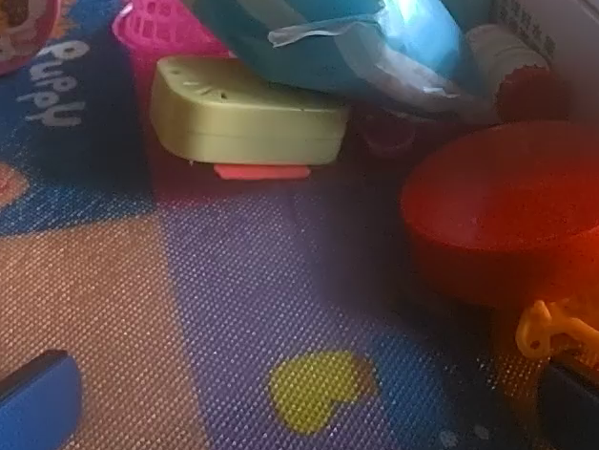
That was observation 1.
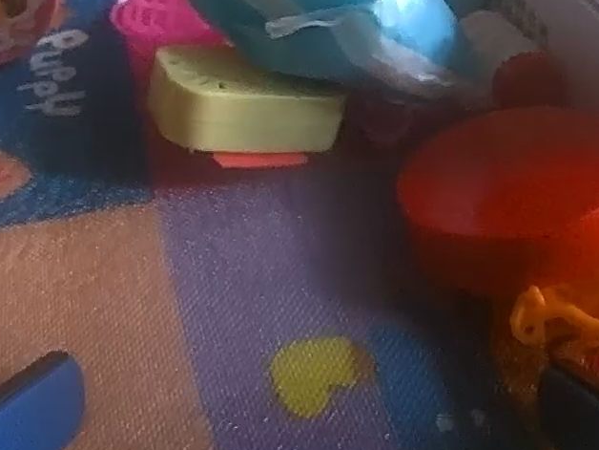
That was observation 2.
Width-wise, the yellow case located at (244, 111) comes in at 3 centimetres.
